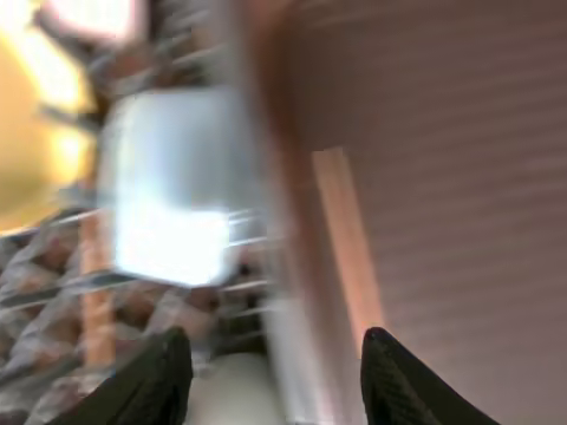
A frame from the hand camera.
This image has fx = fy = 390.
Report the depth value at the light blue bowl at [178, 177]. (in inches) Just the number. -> 6.9
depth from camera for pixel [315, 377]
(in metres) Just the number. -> 0.280
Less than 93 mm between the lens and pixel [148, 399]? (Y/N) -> Y
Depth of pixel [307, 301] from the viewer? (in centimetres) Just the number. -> 28.7
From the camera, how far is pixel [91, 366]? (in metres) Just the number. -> 0.272
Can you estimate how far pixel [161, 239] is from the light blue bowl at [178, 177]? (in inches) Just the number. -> 1.2
